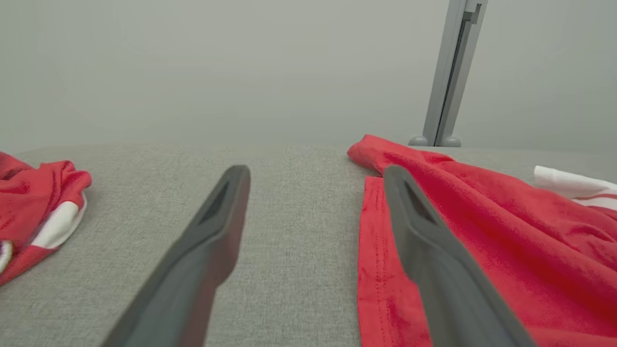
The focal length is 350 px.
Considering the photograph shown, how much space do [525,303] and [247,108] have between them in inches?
22.88

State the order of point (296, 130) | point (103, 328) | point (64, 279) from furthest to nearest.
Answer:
point (296, 130), point (64, 279), point (103, 328)

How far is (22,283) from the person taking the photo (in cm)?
23.6

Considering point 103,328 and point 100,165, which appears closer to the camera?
point 103,328

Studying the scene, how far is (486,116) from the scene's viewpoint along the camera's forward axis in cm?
68.9

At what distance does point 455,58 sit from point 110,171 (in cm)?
59.4

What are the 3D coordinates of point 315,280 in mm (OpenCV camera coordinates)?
(5, 70, 236)

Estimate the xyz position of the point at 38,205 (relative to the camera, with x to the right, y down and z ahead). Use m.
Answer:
(-0.196, 0.023, 0.260)

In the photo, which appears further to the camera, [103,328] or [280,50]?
[280,50]

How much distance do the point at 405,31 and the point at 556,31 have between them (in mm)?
280

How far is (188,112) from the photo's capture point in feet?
2.293

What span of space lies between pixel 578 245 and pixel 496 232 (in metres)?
0.050

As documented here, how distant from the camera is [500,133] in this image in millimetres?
706

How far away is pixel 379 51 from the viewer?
0.623 metres

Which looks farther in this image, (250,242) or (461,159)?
(461,159)

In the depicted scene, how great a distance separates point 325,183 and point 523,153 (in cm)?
25.6

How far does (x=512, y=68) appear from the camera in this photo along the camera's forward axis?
63.4 cm

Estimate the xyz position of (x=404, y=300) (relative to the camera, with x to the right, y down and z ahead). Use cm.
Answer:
(5.6, 7.5, 20.6)

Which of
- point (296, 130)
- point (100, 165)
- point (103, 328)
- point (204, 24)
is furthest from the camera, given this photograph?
point (296, 130)

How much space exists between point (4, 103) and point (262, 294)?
0.780 m

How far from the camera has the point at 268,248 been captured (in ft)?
0.852

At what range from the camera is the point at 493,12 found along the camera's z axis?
58.2cm

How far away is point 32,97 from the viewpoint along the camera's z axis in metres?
0.693
